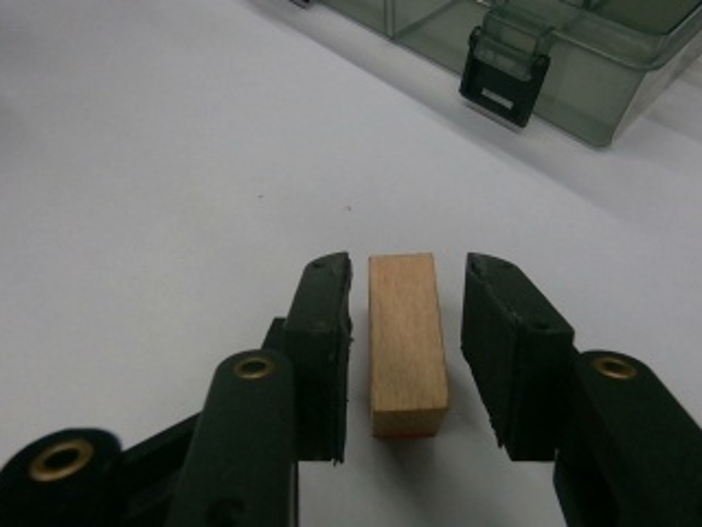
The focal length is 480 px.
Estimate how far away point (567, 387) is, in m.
0.067
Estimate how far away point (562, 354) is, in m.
0.068
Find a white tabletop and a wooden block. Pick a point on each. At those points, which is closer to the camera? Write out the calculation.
White tabletop: pixel (104, 185), depth ≈ 15.8 cm
Wooden block: pixel (404, 343), depth ≈ 9.6 cm
Depths: 9.6 < 15.8
Closer to the camera: wooden block
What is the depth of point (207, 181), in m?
0.157
